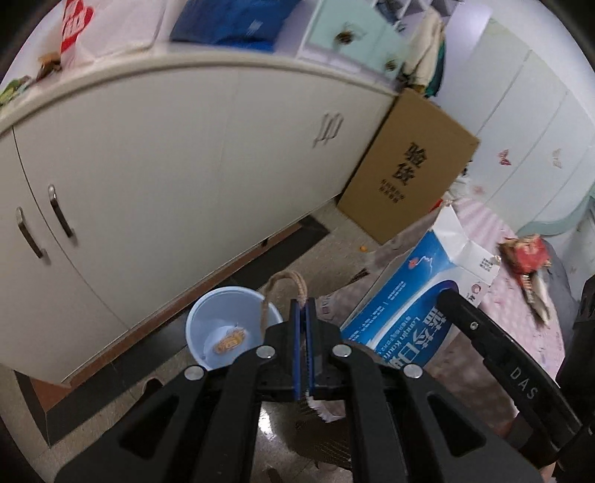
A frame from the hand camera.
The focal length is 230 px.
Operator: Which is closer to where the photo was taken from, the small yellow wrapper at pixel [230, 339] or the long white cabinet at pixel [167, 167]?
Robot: long white cabinet
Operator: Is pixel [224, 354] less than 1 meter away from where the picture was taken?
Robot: yes
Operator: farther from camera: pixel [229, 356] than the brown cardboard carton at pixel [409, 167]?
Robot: no
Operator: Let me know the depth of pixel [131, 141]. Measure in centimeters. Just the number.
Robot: 24.3
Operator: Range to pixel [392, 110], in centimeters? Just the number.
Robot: 88.8
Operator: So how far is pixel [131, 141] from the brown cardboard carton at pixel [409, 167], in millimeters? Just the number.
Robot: 1115
